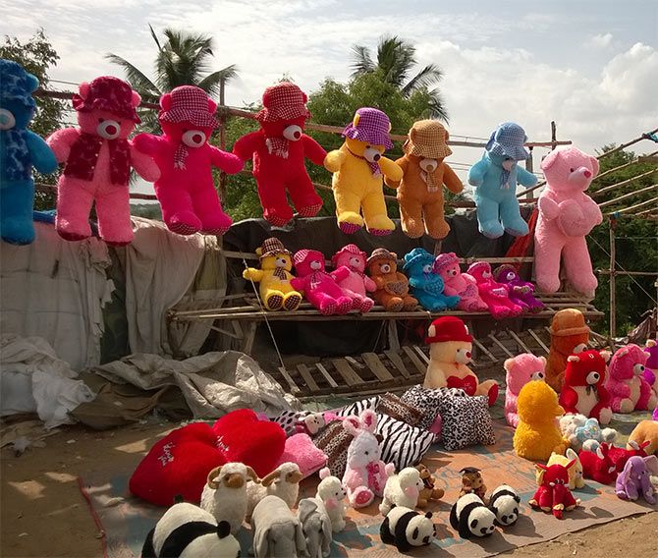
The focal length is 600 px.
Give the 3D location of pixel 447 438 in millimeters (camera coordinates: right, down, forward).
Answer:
(830, 1119, 4195)

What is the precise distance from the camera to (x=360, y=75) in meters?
16.1

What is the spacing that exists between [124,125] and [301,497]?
292cm

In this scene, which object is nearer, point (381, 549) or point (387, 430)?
point (381, 549)

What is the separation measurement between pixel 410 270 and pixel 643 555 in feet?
12.0

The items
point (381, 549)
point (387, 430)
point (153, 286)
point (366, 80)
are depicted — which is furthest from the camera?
point (366, 80)

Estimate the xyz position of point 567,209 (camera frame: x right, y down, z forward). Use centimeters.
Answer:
(252, -73, 634)

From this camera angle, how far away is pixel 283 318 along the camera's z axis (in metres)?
5.18

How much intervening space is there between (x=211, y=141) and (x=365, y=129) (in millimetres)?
4594

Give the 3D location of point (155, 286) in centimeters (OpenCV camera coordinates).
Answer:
(-155, 7, 536)

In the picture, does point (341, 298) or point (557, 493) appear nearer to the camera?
point (557, 493)

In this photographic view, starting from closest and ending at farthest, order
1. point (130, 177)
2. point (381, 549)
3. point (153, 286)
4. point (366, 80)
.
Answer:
1. point (381, 549)
2. point (130, 177)
3. point (153, 286)
4. point (366, 80)

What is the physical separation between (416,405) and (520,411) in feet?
2.31

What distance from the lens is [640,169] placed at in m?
17.4

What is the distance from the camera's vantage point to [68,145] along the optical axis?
432 cm

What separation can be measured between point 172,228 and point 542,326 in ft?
16.4

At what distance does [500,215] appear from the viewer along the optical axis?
5.83 metres

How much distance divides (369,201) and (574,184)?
7.79ft

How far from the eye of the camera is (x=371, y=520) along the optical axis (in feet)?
10.1

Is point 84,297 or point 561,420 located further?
point 84,297

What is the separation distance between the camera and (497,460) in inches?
157

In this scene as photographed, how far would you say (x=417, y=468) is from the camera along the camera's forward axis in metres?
3.64

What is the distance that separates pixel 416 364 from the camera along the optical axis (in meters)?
6.11
